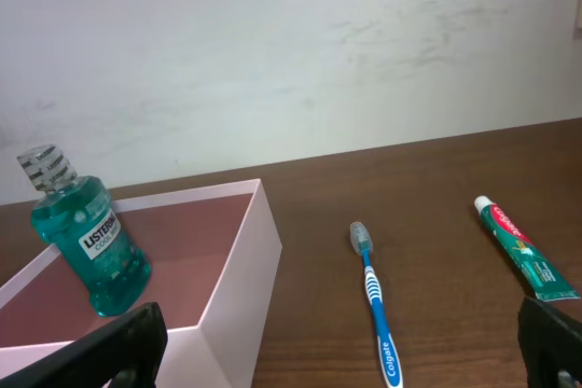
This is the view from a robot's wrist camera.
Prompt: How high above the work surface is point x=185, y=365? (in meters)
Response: 0.07 metres.

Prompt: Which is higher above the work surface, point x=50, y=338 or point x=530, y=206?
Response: Point x=50, y=338.

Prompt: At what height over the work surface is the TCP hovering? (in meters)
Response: 0.17 metres.

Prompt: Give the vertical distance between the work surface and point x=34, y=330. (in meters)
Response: 0.05 metres.

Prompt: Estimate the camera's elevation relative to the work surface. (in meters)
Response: 0.24 metres.

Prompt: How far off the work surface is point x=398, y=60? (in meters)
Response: 0.14 metres.

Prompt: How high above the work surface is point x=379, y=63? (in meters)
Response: 0.14 metres.

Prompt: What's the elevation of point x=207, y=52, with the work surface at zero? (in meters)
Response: 0.20 metres.

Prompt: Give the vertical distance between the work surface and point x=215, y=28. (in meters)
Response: 0.24 metres.

